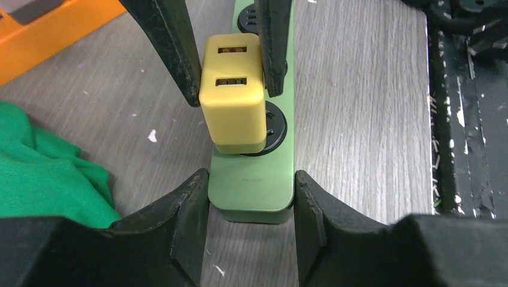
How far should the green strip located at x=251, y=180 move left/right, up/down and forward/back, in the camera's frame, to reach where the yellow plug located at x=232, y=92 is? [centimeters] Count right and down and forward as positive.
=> (-0.7, -3.8, -3.5)
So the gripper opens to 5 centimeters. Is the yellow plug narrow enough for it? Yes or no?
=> yes
